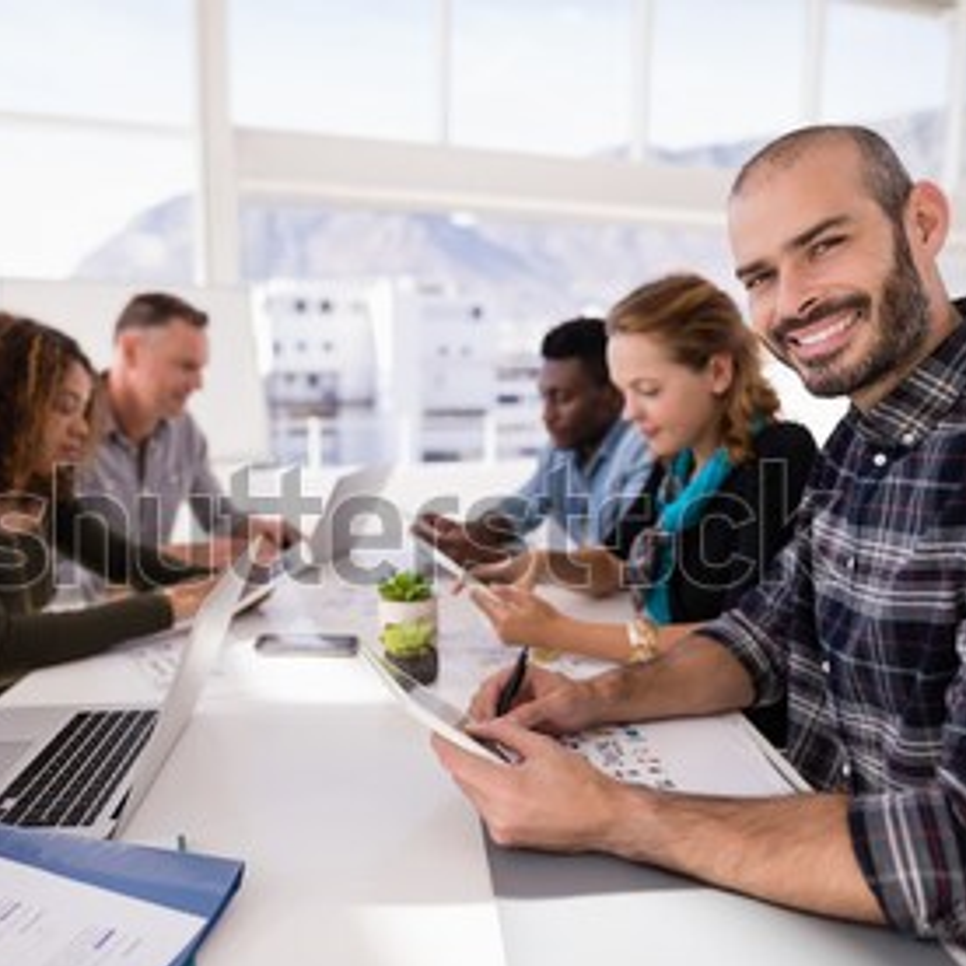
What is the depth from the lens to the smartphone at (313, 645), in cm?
168.2
